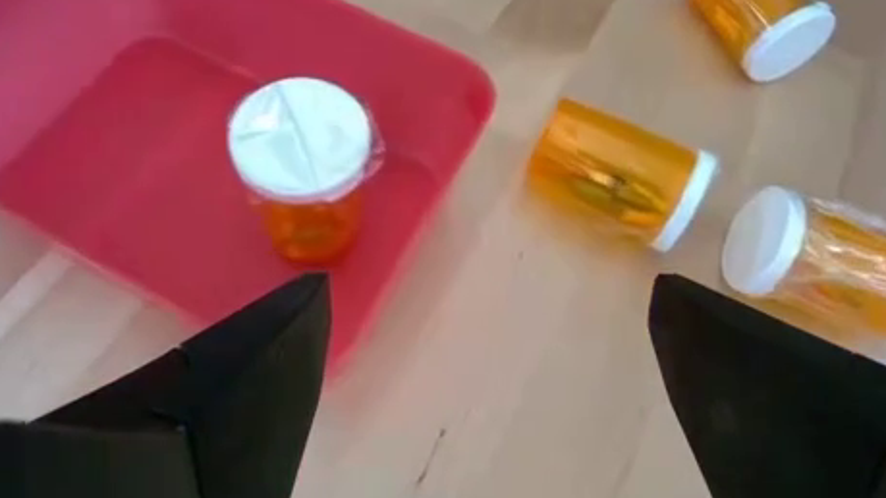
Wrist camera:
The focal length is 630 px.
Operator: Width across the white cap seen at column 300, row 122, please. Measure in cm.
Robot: 4.5 centimeters.
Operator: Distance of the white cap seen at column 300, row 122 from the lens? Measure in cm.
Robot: 20.1 centimeters.
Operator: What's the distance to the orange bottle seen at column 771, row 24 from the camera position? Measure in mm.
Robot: 300 millimeters.
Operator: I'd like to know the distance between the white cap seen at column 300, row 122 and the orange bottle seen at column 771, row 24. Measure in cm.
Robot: 23.7 centimeters.
